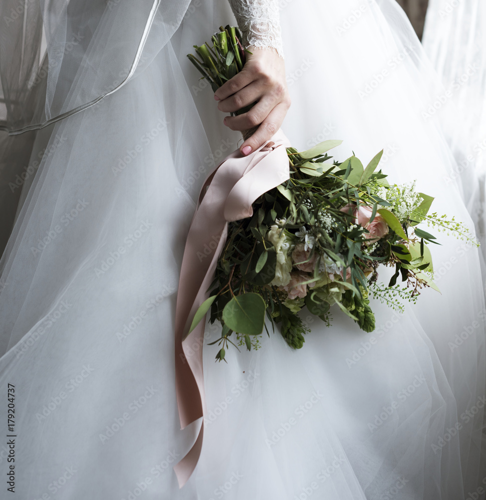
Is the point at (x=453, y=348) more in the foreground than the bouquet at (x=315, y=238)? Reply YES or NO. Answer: NO
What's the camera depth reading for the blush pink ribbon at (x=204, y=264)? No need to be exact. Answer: Approximately 75 centimeters.
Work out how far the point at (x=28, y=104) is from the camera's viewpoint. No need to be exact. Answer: The point at (x=28, y=104) sits about 93 centimeters away.
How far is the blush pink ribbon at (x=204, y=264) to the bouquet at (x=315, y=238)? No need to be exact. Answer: Around 18 centimeters.
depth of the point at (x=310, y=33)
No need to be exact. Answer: The point at (x=310, y=33) sits about 91 centimeters away.
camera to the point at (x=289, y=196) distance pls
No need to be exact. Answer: The depth is 73 centimeters.
